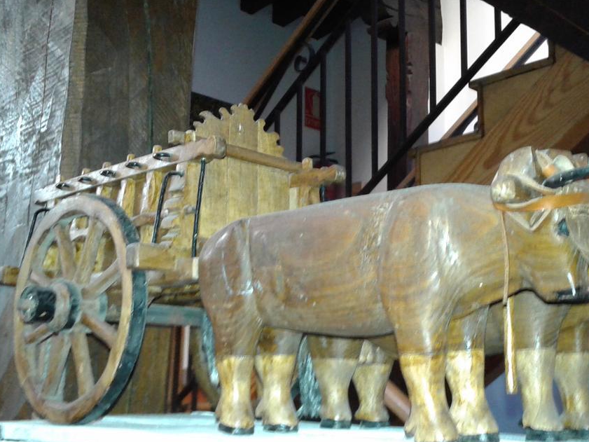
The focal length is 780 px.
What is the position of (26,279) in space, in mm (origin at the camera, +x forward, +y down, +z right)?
(1239, 91, -419)

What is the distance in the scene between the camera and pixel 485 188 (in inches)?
36.7

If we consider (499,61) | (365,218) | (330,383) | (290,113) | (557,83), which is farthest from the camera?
(290,113)

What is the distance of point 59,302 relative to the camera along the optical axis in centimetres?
114

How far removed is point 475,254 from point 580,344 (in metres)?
0.23

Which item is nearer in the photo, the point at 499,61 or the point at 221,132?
the point at 221,132

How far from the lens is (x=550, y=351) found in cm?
91

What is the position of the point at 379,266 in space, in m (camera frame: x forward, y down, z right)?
(0.87, 0.05, 0.10)

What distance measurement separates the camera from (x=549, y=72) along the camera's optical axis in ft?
7.27

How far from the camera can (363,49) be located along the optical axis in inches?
193

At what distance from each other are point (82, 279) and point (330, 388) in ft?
1.34

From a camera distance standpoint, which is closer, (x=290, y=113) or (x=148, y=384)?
(x=148, y=384)

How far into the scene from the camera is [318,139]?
5084mm

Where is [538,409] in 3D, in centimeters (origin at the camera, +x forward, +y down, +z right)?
(89, 22, 29)

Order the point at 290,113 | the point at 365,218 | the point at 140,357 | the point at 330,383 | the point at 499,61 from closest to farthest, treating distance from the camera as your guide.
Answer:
the point at 365,218 → the point at 330,383 → the point at 140,357 → the point at 499,61 → the point at 290,113

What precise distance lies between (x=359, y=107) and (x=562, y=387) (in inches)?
155

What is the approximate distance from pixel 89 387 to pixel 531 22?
1.10 metres

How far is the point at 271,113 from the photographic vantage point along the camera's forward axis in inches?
125

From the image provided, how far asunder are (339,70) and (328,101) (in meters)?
0.21

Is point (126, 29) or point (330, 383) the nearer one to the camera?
point (330, 383)

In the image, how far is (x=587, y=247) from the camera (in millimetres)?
824

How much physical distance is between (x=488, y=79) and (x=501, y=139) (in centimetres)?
24

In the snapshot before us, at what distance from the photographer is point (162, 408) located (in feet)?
4.98
